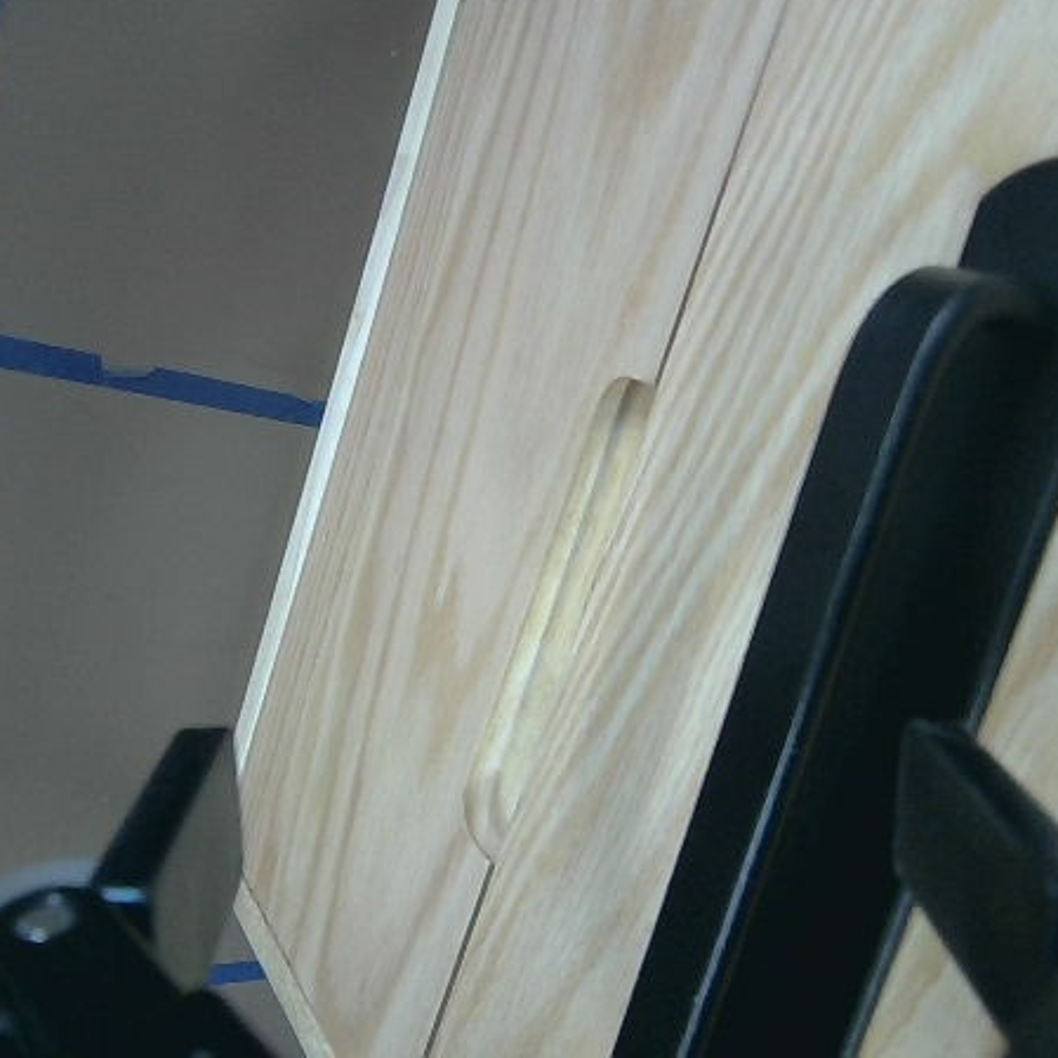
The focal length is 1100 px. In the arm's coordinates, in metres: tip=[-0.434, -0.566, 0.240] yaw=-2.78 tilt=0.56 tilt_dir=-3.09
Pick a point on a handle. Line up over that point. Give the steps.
Handle: pixel (844, 682)
Where the gripper would land: (153, 382)
Error right in the picture ~ 0.031 m
Error up in the picture ~ 0.014 m (measured in the arm's xy plane; from this camera angle, the point appears below the landing spot)
Picture right, in the arm's axes = (cos(yaw), sin(yaw)) = (cos(-2.78), sin(-2.78)) = (-0.935, -0.354)
Picture up, in the arm's axes = (-sin(yaw), cos(yaw)) = (0.354, -0.935)
Move = error right * picture right + error up * picture up = 0.031 * (-0.935, -0.354) + 0.014 * (0.354, -0.935) = (-0.024, -0.024) m
Goal = tip + move = (-0.434, -0.566) + (-0.024, -0.024) = (-0.458, -0.590) m
Distance to move = sqrt((-0.024)**2 + (-0.024)**2) = 0.034 m
Lined up before the move (within 0.02 m)? 0.034 >= 0.02, so no
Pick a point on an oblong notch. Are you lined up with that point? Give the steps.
Oblong notch: pixel (564, 613)
Where the gripper would land: (153, 382)
Error right in the picture ~ 0.050 m
Error up in the picture ~ -0.024 m
Picture right, in the arm's axes = (cos(yaw), sin(yaw)) = (cos(-2.78), sin(-2.78)) = (-0.935, -0.354)
Picture up, in the arm's axes = (-sin(yaw), cos(yaw)) = (0.354, -0.935)
Move = error right * picture right + error up * picture up = 0.050 * (-0.935, -0.354) + (-0.024) * (0.354, -0.935) = (-0.055, 0.005) m
Goal = tip + move = (-0.434, -0.566) + (-0.055, 0.005) = (-0.489, -0.561) m
Distance to move = sqrt((-0.055)**2 + 0.005**2) = 0.055 m
Lined up (within 0.02 m)? 0.055 >= 0.02, so no
